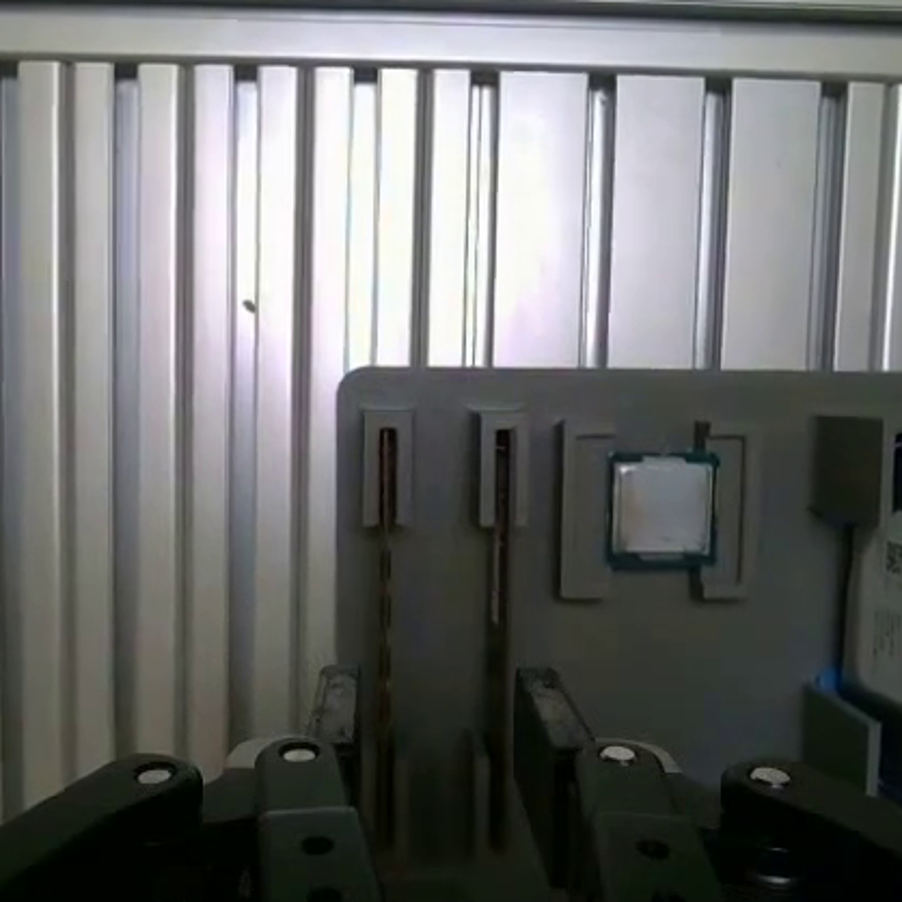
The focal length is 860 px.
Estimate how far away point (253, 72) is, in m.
0.283
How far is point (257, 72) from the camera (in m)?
0.282
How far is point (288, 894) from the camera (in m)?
0.082
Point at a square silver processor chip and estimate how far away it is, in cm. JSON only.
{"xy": [661, 493], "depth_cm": 27.3}
